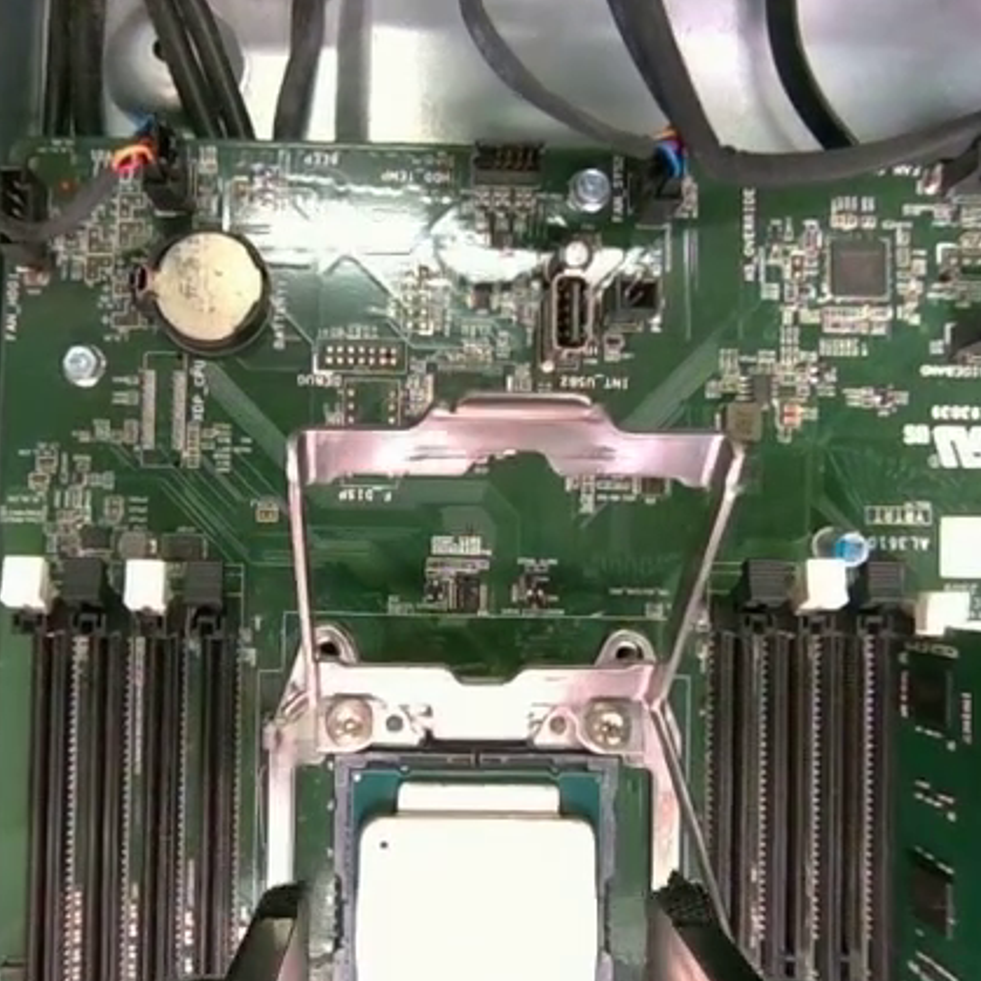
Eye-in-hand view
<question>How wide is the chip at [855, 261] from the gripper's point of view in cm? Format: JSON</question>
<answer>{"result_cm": 1.1}</answer>
